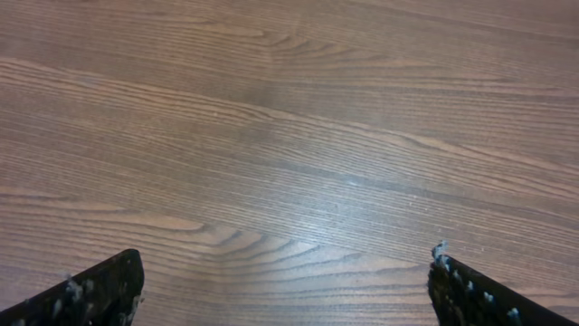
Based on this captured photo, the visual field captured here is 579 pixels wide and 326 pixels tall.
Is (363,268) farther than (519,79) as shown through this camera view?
No

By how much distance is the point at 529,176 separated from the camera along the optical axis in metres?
0.38

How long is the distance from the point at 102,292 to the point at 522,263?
0.43m

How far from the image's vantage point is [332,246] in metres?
0.34

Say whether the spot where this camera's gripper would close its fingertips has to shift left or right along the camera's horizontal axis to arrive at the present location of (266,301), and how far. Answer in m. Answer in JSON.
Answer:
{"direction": "left", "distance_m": 0.025}

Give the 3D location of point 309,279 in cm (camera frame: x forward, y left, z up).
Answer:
(32.5, -2.1, -12.8)

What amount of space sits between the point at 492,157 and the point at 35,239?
0.56m

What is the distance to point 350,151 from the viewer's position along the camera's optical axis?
1.234ft

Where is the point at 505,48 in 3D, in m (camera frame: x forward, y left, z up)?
(0.446, -0.329, 0.177)

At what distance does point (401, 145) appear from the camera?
1.257 ft

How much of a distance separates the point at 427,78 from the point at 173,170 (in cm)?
36.8

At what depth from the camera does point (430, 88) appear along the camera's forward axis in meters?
0.41

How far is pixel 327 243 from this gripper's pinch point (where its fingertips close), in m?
0.25

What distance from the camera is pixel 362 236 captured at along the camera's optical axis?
1.127 feet

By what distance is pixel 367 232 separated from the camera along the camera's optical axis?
13.60 inches

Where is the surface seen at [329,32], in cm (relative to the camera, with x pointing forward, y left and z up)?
(43.4, -5.8, 19.5)

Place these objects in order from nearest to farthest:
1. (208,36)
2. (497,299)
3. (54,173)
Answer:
1. (497,299)
2. (54,173)
3. (208,36)

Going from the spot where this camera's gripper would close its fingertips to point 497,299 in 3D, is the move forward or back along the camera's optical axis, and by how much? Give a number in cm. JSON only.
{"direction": "back", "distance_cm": 2.9}

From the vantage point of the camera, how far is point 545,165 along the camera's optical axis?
0.39 m

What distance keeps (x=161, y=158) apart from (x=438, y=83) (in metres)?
0.39

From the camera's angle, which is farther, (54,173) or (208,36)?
(208,36)

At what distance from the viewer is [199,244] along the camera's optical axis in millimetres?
329

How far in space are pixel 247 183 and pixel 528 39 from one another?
1.595ft

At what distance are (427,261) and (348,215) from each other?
104 millimetres

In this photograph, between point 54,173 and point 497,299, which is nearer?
point 497,299

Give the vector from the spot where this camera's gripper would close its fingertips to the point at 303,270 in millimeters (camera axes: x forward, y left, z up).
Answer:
(233, -15, -85)

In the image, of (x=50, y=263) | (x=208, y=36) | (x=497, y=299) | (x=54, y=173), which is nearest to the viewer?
(x=497, y=299)
